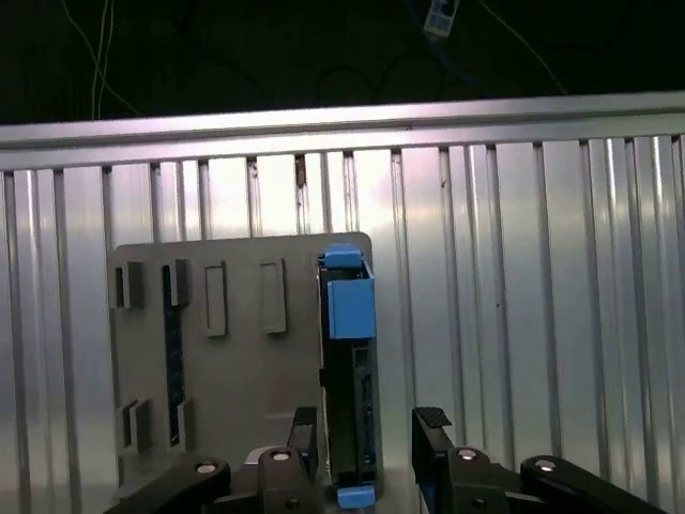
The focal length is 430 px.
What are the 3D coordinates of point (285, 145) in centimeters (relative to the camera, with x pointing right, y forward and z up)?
(-4.5, 35.1, 9.7)

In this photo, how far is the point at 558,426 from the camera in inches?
13.95

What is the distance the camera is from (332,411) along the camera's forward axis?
0.636ft

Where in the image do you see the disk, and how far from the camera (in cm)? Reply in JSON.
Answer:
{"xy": [349, 353], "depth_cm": 19.4}

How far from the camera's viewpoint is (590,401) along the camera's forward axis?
1.158 feet

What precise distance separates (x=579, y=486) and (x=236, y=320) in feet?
0.90

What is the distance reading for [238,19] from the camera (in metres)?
1.18

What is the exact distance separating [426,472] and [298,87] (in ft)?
3.95

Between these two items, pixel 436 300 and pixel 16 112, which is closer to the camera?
pixel 436 300

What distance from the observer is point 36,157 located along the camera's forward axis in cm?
34.6

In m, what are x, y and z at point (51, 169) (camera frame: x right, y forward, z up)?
(-0.238, 0.347, 0.076)

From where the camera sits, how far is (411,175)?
1.159 feet

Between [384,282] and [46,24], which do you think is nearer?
[384,282]

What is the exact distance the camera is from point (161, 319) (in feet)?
1.11

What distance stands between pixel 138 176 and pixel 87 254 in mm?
77

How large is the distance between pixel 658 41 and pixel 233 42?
122.0cm

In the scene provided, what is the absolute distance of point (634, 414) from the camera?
353 mm
